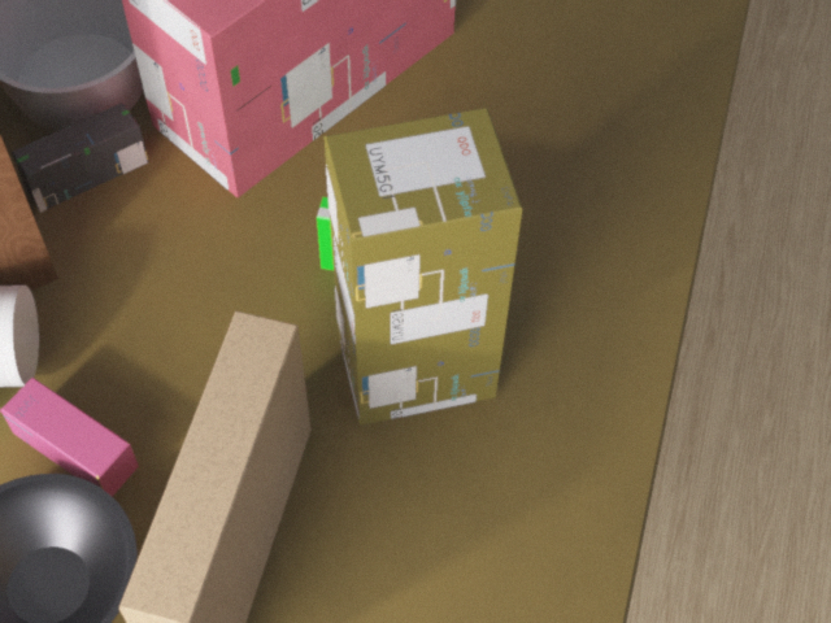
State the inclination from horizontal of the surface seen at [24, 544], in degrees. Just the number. 38
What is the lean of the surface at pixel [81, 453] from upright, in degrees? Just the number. 89
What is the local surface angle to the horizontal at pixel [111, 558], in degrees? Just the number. 44
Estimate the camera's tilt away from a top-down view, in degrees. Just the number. 31
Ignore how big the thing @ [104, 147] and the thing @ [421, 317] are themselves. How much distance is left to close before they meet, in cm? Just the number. 16.8
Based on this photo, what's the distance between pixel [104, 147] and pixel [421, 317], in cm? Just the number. 24.9
